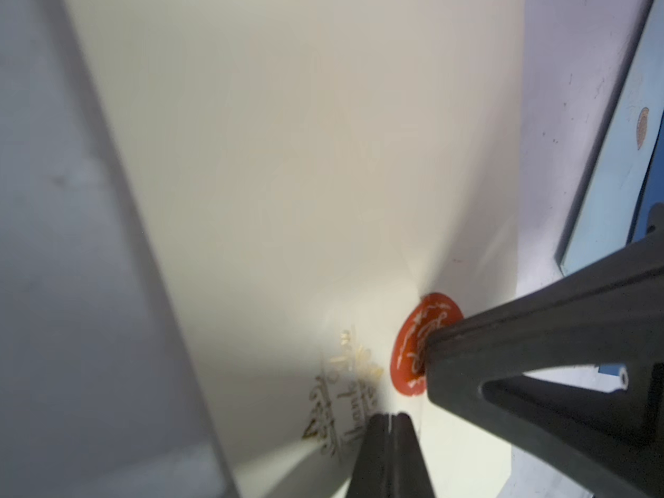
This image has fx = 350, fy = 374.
(1) Estimate the camera's range to the red seal at x=407, y=355.
A. 10.2 cm B. 19.8 cm C. 5.3 cm
Solution: A
(2) What is the distance between the camera and the spot at pixel x=272, y=212?
A. 12.5 cm B. 6.8 cm C. 3.7 cm D. 2.0 cm
Solution: B
(3) Of the two, the spot at pixel x=353, y=155 and the spot at pixel x=455, y=337, which is closest to the camera?
A. the spot at pixel x=353, y=155 B. the spot at pixel x=455, y=337
Solution: A
(4) Range to the spot at pixel x=425, y=206?
A. 5.8 cm B. 9.3 cm
Solution: B
(5) What depth would a depth sensor at the camera report for the spot at pixel x=429, y=490?
A. 2.7 cm B. 6.9 cm C. 4.3 cm D. 1.7 cm
Solution: B
(6) please estimate depth for the spot at pixel x=365, y=325
A. 4.7 cm B. 1.3 cm C. 9.0 cm D. 2.5 cm
Solution: C
